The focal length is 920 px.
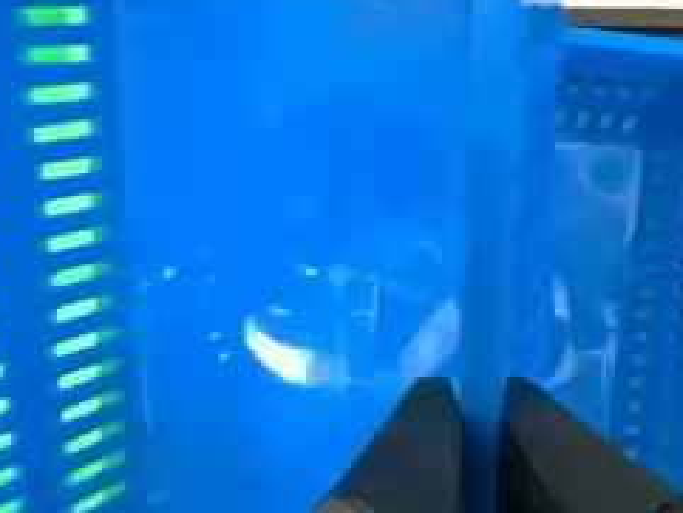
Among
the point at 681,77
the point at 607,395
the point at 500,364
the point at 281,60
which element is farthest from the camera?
the point at 607,395

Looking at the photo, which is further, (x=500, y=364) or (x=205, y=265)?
(x=205, y=265)

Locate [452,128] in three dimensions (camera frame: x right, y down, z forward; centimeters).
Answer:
(2.0, -2.3, 16.4)

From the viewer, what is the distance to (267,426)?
0.19 metres

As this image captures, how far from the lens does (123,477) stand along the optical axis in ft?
0.65

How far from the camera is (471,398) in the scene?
0.09m

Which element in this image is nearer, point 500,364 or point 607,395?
point 500,364

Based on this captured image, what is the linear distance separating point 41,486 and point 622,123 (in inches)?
7.75

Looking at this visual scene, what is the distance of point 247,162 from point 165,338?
0.04m

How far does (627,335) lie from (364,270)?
13.7cm

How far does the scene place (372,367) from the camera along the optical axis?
17.6 cm

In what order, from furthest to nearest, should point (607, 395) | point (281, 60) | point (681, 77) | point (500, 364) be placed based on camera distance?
point (607, 395) → point (681, 77) → point (281, 60) → point (500, 364)

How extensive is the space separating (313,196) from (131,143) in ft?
0.14

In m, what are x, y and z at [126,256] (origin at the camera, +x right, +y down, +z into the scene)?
(-0.045, 0.000, 0.194)

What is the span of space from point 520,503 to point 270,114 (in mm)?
112

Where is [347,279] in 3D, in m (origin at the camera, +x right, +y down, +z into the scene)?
(0.001, 0.004, 0.176)

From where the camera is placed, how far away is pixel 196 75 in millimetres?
182

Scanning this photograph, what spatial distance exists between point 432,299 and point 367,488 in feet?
0.32

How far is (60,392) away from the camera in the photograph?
18.9 centimetres

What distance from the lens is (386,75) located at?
0.17 meters

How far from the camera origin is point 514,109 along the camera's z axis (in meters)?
0.09

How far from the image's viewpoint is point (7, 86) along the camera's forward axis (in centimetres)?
17.5

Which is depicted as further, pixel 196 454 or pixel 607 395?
pixel 607 395
